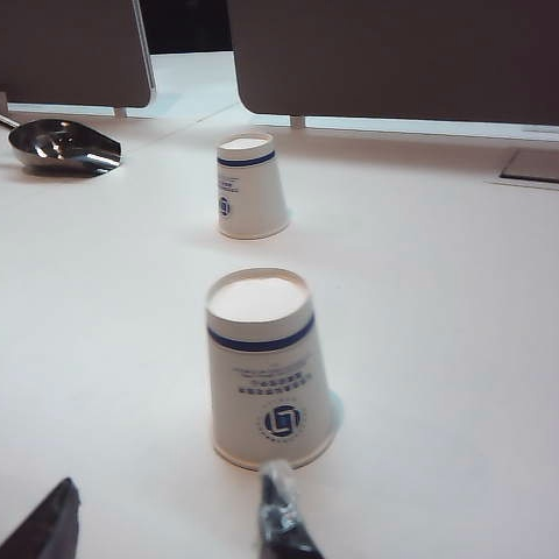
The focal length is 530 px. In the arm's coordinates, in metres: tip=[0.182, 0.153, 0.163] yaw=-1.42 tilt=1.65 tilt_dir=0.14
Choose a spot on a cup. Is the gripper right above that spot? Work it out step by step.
Cup: at (271, 398)
Where the gripper would land: below the image
Error right in the image ≈ 0.023 m
Error up in the image ≈ 0.136 m
Image right, in the arm's axes = (cos(yaw), sin(yaw)) = (cos(-1.42), sin(-1.42)) = (0.150, -0.989)
Image up, in the arm's axes = (-sin(yaw), cos(yaw)) = (0.989, 0.150)
Move = error right · image right + error up · image up = 0.023 · (0.150, -0.989) + 0.136 · (0.989, 0.150) = (0.138, -0.002) m
Goal = tip + move = (0.182, 0.153) + (0.138, -0.002) = (0.320, 0.151) m
Length of the move = √(0.138² + (-0.002)²) = 0.138 m
Lined up (within 0.02 m)? 0.138 ≥ 0.02, so no
